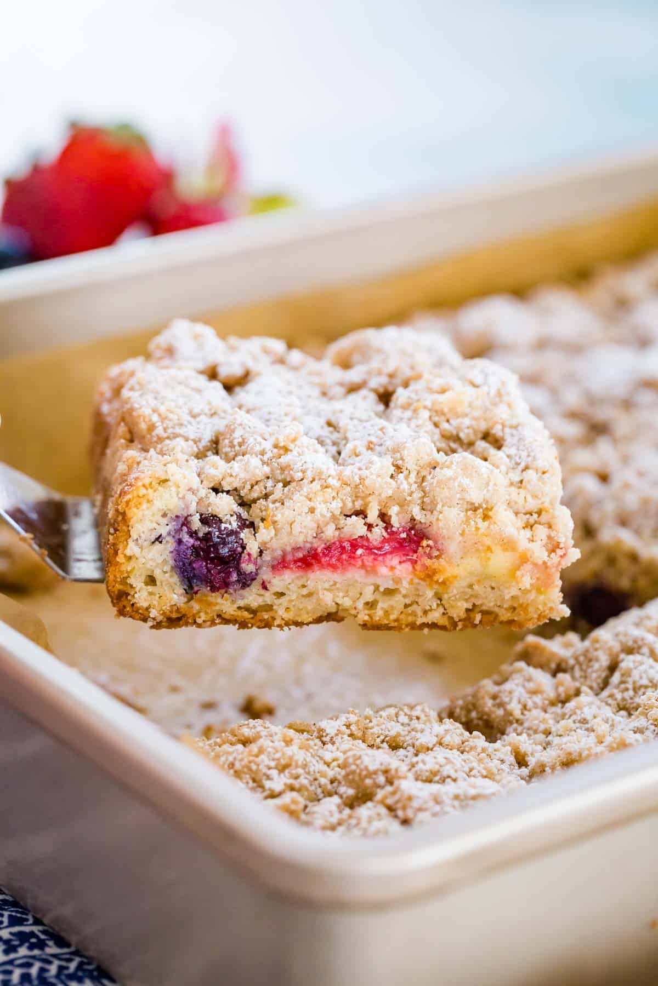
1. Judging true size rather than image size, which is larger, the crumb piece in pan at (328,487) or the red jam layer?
the crumb piece in pan
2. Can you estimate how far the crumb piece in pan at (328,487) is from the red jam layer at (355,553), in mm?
12 mm
